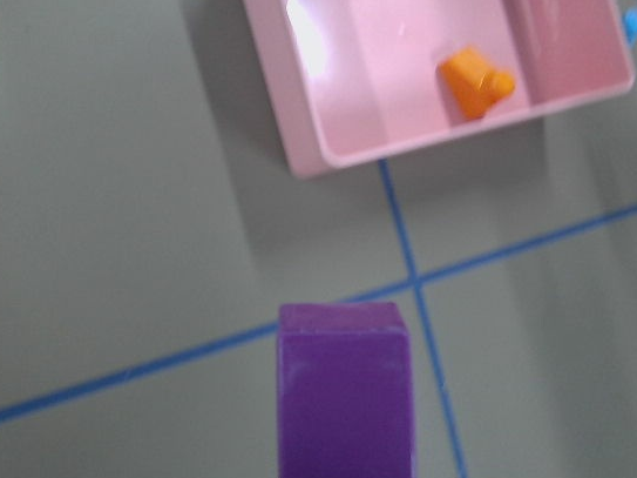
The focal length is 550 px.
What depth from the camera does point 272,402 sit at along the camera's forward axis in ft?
1.539

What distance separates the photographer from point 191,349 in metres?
0.451

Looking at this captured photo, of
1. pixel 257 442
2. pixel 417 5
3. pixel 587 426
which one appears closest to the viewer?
pixel 257 442

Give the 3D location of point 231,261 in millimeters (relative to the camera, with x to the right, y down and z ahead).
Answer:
(-74, 19, 466)

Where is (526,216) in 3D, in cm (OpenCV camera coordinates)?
(21.1, -2.3, 56.2)

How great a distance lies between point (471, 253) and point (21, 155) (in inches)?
16.01

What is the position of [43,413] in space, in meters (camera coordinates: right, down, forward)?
(-0.212, 0.135, 0.413)

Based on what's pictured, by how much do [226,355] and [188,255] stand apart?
0.091 meters

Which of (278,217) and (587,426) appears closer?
(278,217)

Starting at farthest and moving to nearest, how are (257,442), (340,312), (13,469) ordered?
(257,442), (13,469), (340,312)

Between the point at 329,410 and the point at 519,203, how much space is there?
1.607 ft

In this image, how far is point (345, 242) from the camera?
0.499 metres

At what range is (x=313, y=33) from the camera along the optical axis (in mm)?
498

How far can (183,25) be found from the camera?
1.525 ft

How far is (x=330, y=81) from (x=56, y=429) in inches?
14.61

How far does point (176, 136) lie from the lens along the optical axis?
0.458m

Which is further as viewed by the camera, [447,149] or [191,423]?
[447,149]

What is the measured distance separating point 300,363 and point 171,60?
1.322 ft

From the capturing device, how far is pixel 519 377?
1.797 ft

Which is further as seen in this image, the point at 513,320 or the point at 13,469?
the point at 513,320

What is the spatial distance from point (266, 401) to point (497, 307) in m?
0.246

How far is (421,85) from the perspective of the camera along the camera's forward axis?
531 mm

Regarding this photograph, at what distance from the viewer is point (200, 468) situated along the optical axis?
44.7cm
